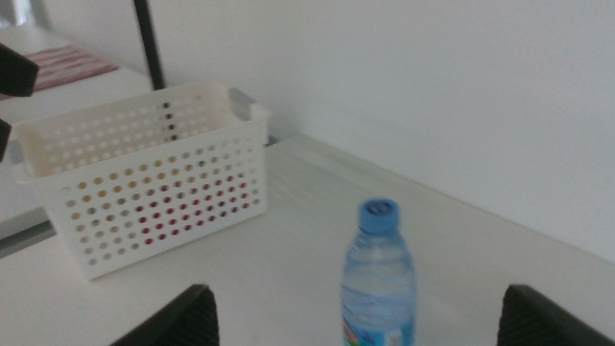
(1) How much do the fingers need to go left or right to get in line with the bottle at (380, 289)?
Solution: Best guess: 2.6 centimetres right.
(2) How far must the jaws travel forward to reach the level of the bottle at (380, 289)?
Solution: 21.5 centimetres forward.
